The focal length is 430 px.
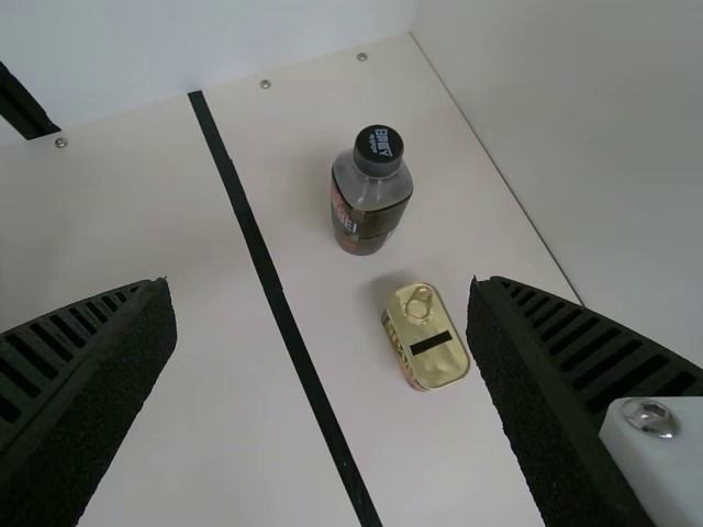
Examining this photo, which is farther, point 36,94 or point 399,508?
point 36,94

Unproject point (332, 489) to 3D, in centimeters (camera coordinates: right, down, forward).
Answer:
(-1.9, 21.0, 39.8)

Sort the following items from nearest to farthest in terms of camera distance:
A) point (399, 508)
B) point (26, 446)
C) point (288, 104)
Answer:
point (26, 446), point (399, 508), point (288, 104)

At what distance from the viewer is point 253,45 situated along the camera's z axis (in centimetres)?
52.7

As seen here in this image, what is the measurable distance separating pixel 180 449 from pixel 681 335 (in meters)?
0.472

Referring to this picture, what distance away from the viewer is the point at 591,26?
362 mm

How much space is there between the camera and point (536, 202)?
1.644 feet

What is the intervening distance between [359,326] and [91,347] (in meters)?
0.380

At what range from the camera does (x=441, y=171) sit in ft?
1.749

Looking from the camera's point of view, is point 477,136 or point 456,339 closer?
point 456,339

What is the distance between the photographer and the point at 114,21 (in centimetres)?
43.4

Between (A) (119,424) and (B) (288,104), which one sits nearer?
(A) (119,424)

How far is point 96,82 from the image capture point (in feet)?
1.584

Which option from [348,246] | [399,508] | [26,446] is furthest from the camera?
[348,246]

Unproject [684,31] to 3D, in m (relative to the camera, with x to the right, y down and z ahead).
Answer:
(0.235, -0.164, 0.302)

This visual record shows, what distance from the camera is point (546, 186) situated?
47.7cm

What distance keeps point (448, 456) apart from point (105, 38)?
549mm

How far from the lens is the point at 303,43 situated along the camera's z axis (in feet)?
1.828

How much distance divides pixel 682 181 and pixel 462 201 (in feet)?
0.731

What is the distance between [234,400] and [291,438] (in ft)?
0.220

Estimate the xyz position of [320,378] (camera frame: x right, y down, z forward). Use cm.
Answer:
(-3.2, 11.6, 43.4)

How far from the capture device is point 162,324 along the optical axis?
10.9 centimetres

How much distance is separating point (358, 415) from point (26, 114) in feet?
1.616
